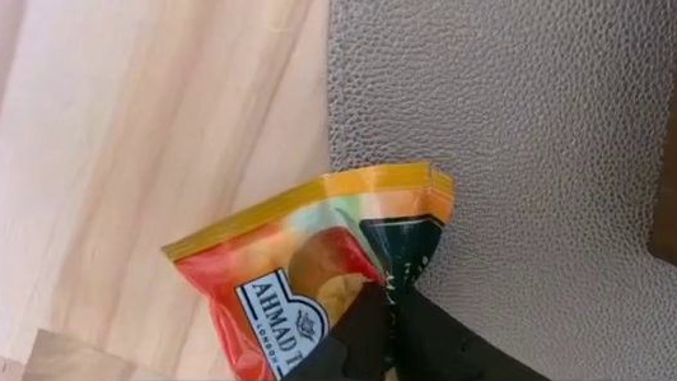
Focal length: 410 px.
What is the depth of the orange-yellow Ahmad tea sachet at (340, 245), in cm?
9.9
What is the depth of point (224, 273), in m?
0.099
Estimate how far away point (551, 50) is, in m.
0.094
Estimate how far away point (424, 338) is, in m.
0.074
